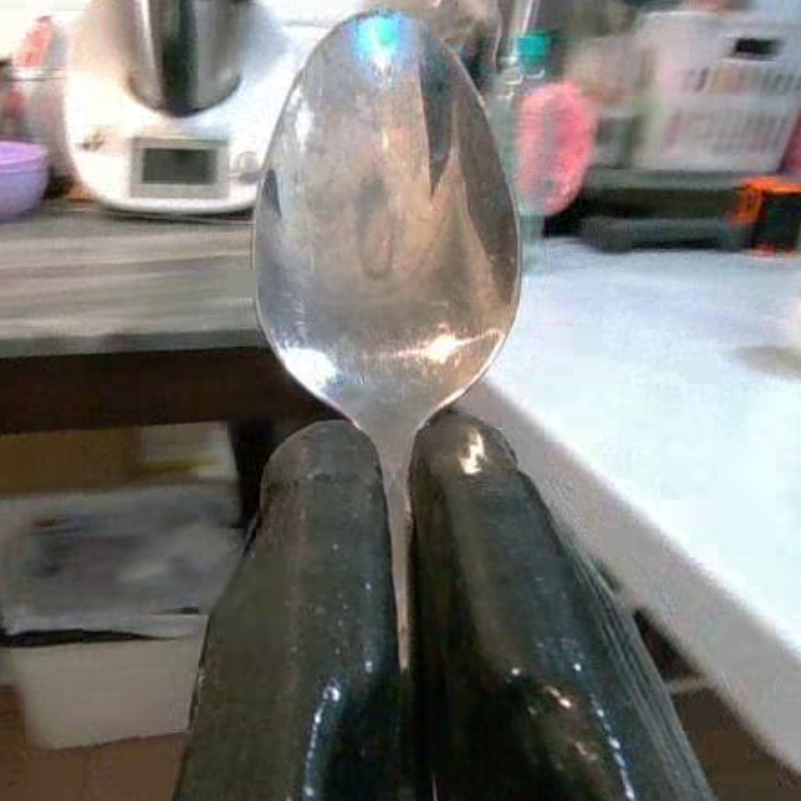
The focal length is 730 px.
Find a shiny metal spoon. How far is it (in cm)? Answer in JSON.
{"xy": [386, 217], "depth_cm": 11.7}
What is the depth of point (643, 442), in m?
0.415
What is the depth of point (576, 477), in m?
0.397
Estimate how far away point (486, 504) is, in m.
0.072
